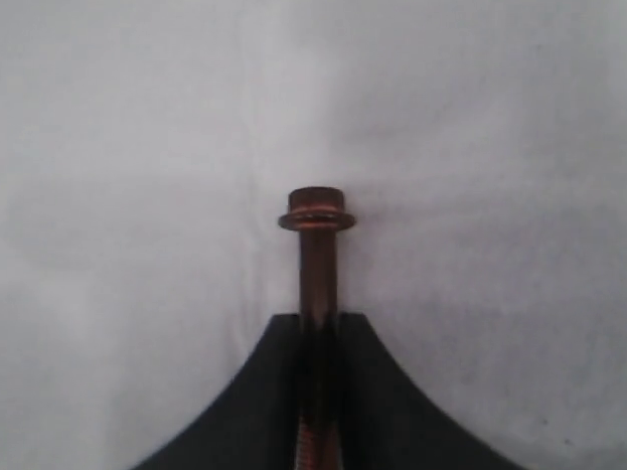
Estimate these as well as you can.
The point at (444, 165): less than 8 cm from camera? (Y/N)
N
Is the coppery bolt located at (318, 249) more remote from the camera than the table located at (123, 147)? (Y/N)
N
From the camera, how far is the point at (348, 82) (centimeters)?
Looks like 15.3 cm.
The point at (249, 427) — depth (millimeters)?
It's about 73 mm away.
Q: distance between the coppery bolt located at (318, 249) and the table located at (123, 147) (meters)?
Estimated: 0.082 m.
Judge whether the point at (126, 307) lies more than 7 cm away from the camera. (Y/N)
Y
